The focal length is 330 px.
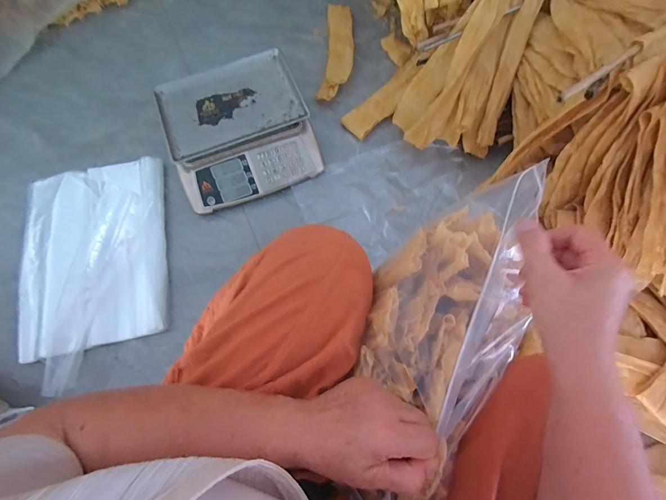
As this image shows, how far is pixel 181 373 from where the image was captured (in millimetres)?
388

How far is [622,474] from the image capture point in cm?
20.9

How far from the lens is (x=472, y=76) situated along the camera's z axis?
0.761 metres

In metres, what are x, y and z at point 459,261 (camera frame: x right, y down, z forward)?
(0.138, 0.013, 0.358)

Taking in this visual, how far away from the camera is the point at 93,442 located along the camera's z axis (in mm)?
257

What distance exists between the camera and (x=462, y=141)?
0.815m

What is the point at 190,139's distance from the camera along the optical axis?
0.789m

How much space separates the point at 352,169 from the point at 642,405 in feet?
2.520

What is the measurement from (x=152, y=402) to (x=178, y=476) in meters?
0.103

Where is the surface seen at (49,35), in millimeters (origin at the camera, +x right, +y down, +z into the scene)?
(-898, -677, 1042)

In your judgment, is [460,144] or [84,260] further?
[460,144]

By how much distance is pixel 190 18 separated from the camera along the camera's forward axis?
1079 millimetres

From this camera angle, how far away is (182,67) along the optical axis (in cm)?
102.0

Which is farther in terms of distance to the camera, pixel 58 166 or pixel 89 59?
pixel 89 59

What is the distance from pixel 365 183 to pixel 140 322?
62.1 centimetres

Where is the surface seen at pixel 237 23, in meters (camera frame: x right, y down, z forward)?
(-0.313, -0.737, 1.075)

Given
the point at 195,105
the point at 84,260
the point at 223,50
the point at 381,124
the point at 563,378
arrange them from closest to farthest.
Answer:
the point at 563,378
the point at 84,260
the point at 195,105
the point at 381,124
the point at 223,50

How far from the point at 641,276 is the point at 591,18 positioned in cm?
52.7

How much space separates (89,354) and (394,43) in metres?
1.106

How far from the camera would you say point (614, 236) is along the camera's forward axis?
0.659m

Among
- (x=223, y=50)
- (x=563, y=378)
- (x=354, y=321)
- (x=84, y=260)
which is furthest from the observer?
(x=223, y=50)

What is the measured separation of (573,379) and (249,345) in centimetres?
28.1

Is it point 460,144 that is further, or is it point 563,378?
point 460,144
